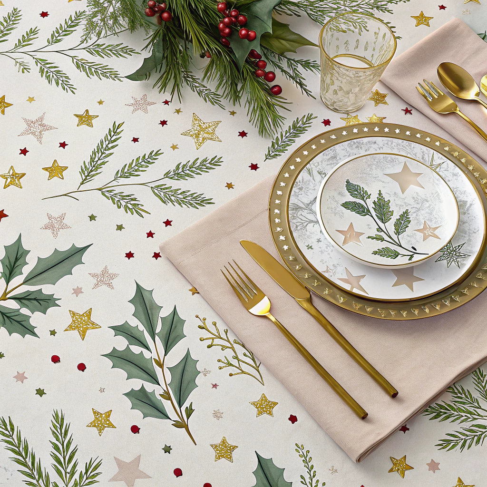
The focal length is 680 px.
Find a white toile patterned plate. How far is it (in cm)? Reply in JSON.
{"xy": [386, 209], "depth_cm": 68.7}
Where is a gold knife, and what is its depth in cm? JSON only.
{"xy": [308, 306], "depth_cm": 68.0}
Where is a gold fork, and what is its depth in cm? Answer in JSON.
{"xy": [263, 308], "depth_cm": 68.5}
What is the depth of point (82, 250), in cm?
73.1
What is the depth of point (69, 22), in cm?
87.0
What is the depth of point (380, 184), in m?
0.701
